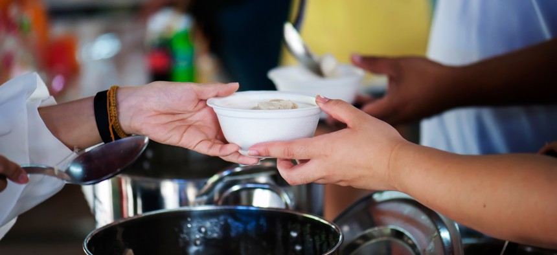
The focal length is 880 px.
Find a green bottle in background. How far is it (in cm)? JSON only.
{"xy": [182, 56], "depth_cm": 237.7}
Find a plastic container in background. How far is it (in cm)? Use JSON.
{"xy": [318, 83], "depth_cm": 123.9}
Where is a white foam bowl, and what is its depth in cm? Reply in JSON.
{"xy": [265, 120], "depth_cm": 95.4}
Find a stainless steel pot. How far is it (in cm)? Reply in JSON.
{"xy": [197, 186], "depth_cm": 104.8}
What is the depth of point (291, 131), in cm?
96.8
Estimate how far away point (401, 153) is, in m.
0.929
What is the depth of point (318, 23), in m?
1.947
